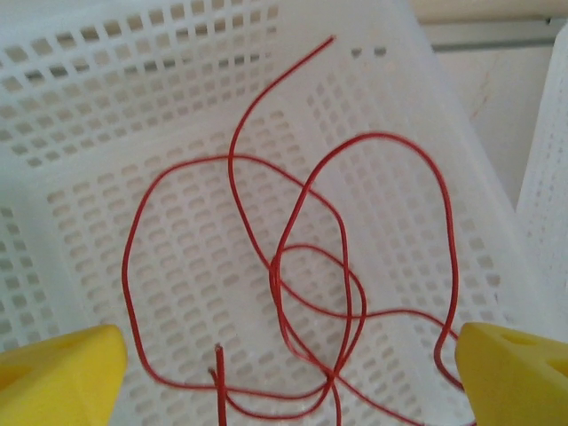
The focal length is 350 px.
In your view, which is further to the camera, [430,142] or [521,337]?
[430,142]

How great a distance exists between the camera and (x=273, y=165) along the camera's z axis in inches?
9.73

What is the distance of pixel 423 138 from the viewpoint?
0.601ft

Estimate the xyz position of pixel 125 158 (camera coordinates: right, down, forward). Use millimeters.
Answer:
(-104, -35, 227)

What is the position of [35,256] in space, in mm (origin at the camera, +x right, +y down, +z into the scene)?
(-143, 25, 198)

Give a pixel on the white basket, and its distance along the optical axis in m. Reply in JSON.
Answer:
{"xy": [89, 71], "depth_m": 0.177}

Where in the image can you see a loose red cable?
(232, 151)

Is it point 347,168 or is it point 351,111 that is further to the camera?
point 347,168

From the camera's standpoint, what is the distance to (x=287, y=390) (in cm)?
22.9

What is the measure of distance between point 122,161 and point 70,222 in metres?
0.050

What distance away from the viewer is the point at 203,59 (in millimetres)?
204

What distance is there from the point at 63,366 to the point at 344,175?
0.202 metres

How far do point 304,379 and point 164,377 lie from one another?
0.090m

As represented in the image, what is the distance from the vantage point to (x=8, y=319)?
0.544 ft

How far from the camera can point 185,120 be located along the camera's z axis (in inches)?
9.19

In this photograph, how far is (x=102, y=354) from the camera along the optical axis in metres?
0.085

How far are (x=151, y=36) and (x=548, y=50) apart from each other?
36.2 centimetres

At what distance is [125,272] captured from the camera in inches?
8.51

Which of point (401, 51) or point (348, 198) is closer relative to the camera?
point (401, 51)
